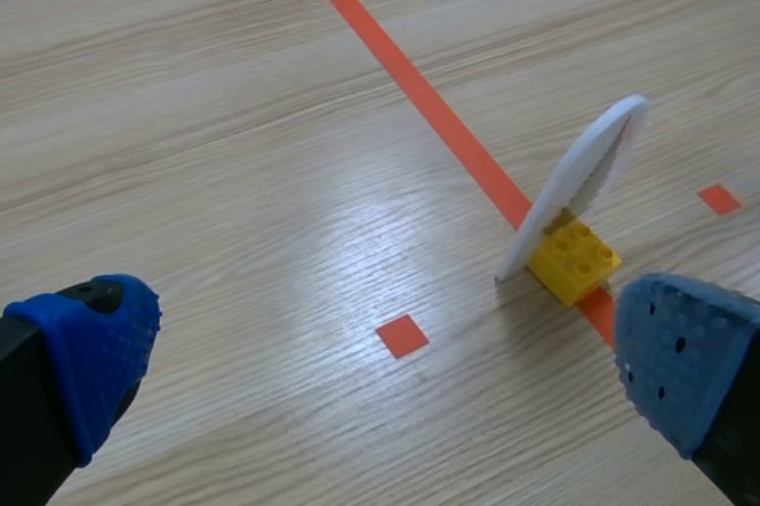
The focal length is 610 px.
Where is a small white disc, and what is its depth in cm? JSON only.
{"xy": [583, 179], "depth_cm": 28.0}
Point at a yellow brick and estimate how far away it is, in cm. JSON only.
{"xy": [573, 263], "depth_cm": 30.5}
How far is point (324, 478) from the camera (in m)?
0.267
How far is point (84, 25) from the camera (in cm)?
44.4
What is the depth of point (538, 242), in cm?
30.8
